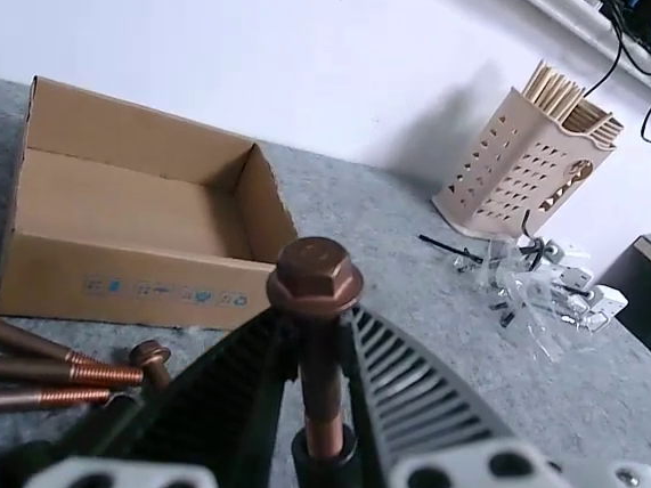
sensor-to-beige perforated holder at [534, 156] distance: 53.6 cm
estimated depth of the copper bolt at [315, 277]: 10.6 cm
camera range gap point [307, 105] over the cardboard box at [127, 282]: 27.5 cm
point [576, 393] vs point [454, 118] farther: Point [454, 118]
